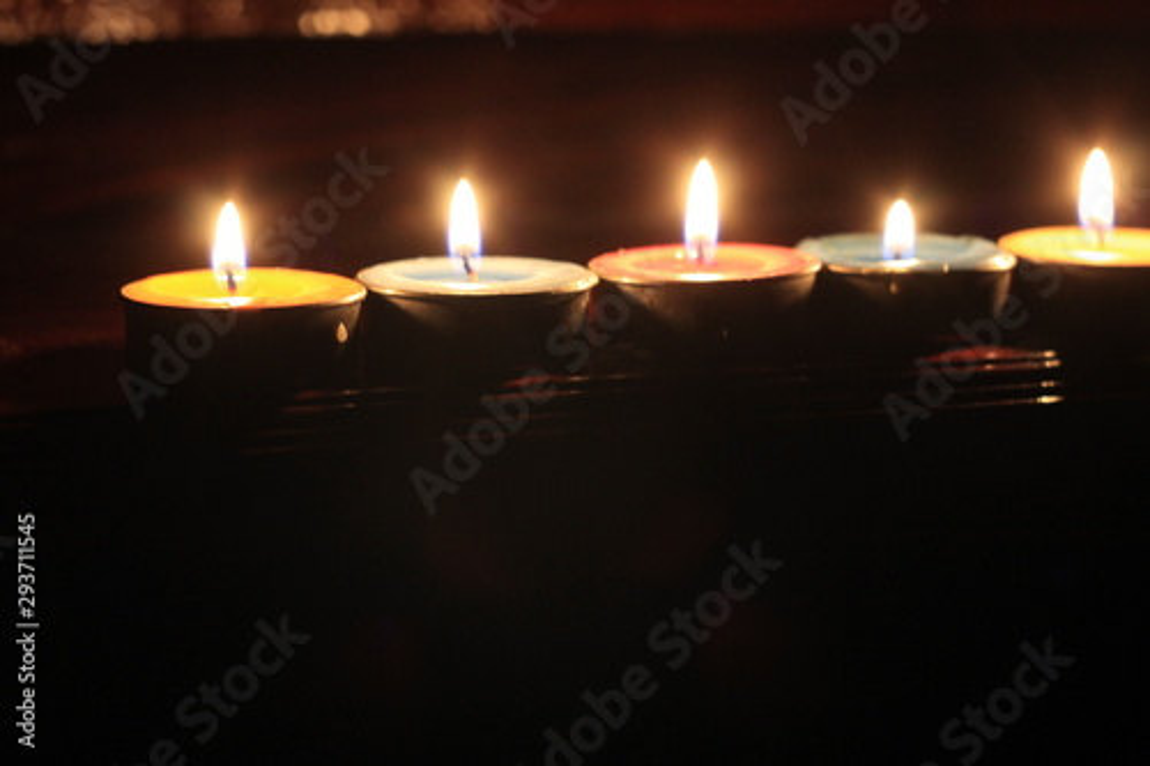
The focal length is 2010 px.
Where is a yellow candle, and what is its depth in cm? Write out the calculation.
Position in the image: (247, 293)
Edges: (123, 290), (364, 288)
Span in the image = sqrt((364 - 123)^2 + (290 - 288)^2) = 241 px
True span ≈ 3.8 cm
Distance from the camera = focal length * true span / span in the image = 2010 * 3.8 / 241 = 31.7 cm
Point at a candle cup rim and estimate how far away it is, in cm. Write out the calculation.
Position in the image: (484, 290)
Edges: (357, 279), (596, 279)
Span in the image = 596 - 357 = 239 px
True span ≈ 3.9 cm
Distance from the camera = focal length * true span / span in the image = 2010 * 3.9 / 239 = 32.8 cm
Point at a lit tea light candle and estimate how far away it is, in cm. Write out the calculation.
Position in the image: (233, 327)
Edges: (127, 343), (359, 304)
Span in the image = sqrt((359 - 127)^2 + (343 - 304)^2) = 235 px
True span ≈ 3.6 cm
Distance from the camera = focal length * true span / span in the image = 2010 * 3.6 / 235 = 30.8 cm
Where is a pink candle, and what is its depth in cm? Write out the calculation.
Position in the image: (707, 284)
Edges: (589, 267), (810, 290)
Span in the image = sqrt((810 - 589)^2 + (290 - 267)^2) = 222 px
True span ≈ 3.7 cm
Distance from the camera = focal length * true span / span in the image = 2010 * 3.7 / 222 = 33.5 cm
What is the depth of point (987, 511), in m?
0.355
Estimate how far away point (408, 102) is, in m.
0.415
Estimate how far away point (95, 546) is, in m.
0.304
